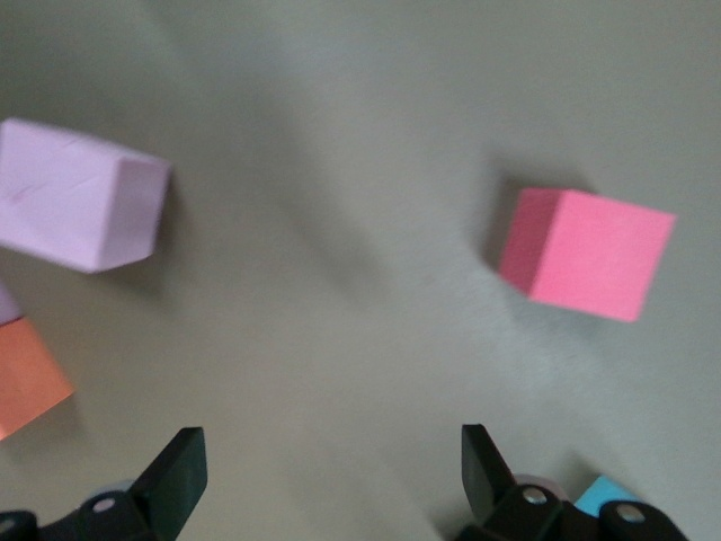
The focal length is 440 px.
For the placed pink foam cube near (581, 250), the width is 3.2 inches.
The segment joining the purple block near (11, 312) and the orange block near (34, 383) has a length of 2.0 inches.
